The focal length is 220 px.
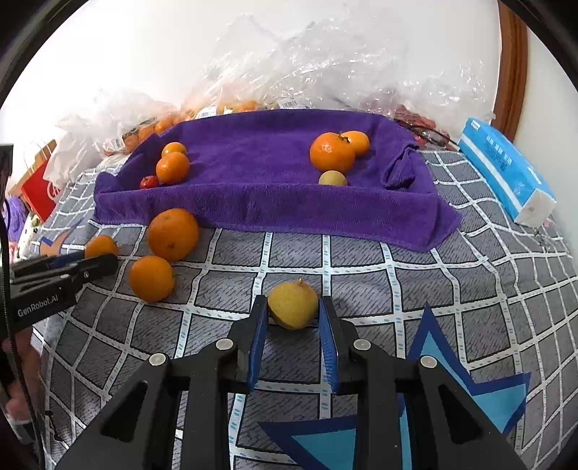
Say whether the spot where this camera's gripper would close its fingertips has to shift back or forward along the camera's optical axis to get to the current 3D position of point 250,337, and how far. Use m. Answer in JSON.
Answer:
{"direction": "back", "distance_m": 0.046}

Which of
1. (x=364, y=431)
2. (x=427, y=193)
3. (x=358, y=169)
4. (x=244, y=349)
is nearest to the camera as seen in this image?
(x=364, y=431)

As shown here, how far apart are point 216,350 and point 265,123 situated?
30.7 cm

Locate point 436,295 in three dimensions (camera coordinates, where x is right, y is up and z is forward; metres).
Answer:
(0.089, -0.031, 0.115)

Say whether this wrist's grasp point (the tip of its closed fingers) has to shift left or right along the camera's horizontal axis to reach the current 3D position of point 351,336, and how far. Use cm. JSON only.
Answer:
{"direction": "right", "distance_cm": 2.3}

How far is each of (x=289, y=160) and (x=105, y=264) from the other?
8.38 inches

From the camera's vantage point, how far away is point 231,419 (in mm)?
82

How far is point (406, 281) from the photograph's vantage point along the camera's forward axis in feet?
0.41

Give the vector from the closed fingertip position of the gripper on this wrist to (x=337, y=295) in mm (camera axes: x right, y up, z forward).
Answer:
(26, 7, 1)

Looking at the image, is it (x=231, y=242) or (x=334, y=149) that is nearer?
(x=231, y=242)

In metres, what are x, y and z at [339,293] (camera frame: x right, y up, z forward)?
(0.028, -0.028, 0.131)

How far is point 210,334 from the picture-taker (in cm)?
11.8

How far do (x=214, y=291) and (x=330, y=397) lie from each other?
0.10 meters

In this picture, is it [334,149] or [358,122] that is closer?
[334,149]

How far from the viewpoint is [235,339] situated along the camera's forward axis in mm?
81

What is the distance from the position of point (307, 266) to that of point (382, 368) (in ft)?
0.30

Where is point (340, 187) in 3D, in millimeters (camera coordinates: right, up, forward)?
(32, 39, 143)

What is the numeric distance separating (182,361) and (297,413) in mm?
60

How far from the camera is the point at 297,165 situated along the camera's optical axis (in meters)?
0.23

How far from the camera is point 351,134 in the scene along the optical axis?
216mm

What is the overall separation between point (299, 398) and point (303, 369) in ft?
0.05

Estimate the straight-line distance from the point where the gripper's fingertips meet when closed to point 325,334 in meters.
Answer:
0.04

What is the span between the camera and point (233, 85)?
32.0cm

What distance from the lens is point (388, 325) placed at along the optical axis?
0.370ft

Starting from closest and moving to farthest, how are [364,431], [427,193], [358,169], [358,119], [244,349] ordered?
[364,431] < [244,349] < [427,193] < [358,169] < [358,119]

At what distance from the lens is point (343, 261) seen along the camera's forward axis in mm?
147

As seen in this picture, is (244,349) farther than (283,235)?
No
